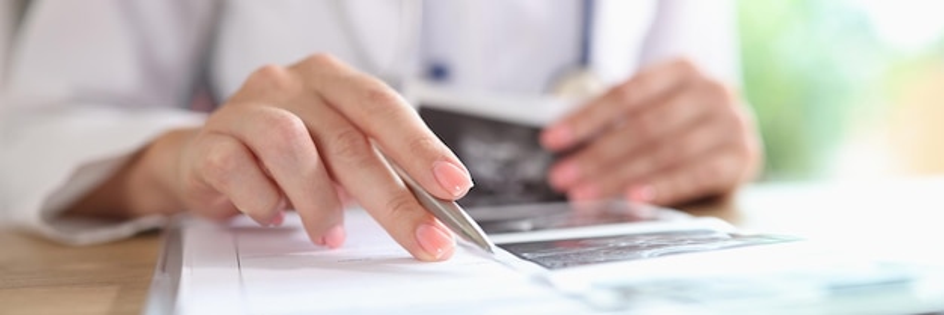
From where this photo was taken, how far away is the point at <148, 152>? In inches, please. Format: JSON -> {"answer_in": 25.9}
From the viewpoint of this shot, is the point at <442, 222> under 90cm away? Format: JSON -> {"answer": true}
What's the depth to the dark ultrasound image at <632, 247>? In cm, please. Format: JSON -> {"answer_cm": 50.3}
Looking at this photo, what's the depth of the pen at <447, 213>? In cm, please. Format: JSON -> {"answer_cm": 50.5}
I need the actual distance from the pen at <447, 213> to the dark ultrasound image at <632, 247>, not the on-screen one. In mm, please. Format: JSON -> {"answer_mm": 57}
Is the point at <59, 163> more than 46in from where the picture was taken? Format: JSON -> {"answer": false}
